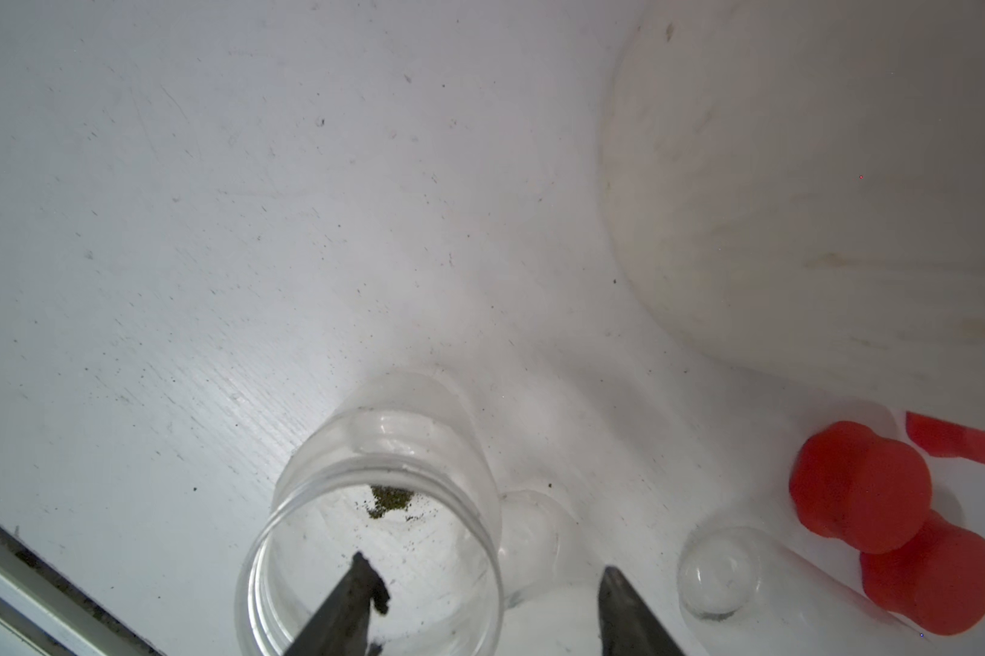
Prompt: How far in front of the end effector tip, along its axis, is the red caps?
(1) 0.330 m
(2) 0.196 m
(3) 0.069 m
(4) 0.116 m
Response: (4) 0.116 m

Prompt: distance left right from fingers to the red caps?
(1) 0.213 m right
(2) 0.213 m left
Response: (1) 0.213 m right

